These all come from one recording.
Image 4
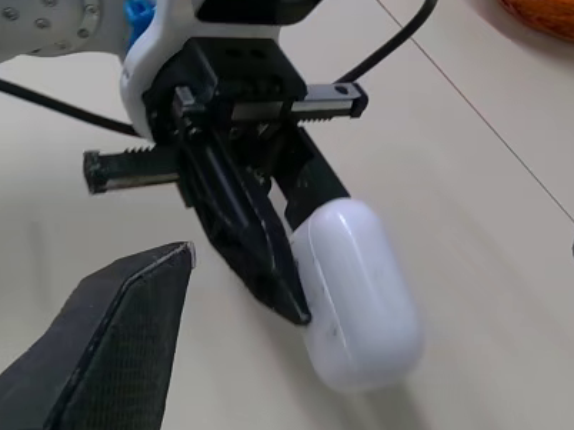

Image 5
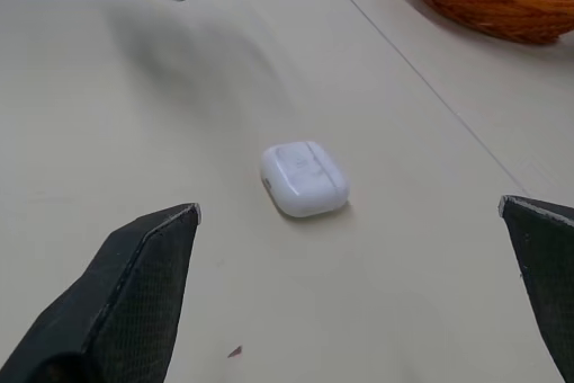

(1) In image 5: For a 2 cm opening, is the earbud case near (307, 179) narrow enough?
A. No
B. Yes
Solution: A
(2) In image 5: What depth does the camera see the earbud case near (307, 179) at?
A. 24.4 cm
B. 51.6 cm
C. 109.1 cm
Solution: A
